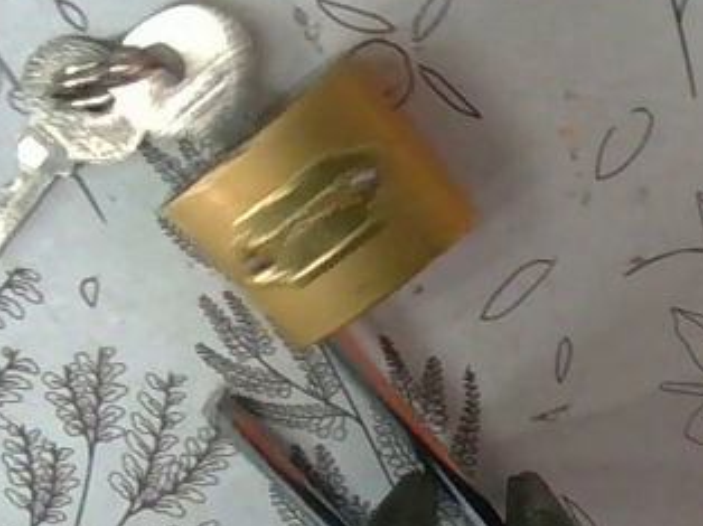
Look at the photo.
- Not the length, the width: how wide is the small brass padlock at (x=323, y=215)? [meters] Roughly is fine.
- about 0.03 m
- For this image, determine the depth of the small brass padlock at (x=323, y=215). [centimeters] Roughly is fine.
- about 12 cm
